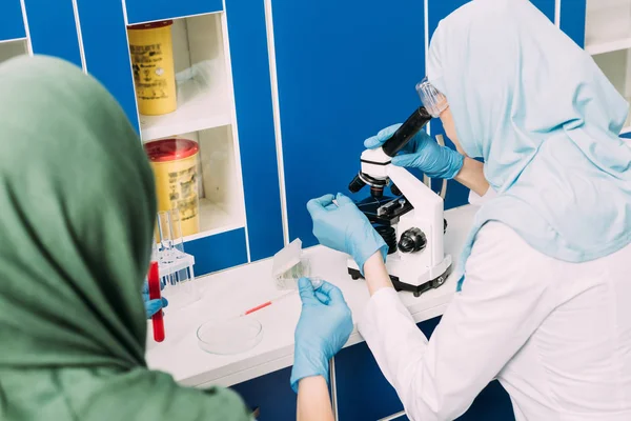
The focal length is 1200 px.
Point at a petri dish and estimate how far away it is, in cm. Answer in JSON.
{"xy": [229, 336], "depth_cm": 174.6}
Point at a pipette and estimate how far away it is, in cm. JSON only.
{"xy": [268, 303], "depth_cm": 182.9}
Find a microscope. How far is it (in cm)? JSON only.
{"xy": [403, 214], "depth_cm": 185.9}
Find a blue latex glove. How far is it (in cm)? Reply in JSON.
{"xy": [319, 329], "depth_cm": 169.1}
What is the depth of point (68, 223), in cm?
116.5
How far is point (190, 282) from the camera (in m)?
1.871
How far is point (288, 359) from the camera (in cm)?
172.0
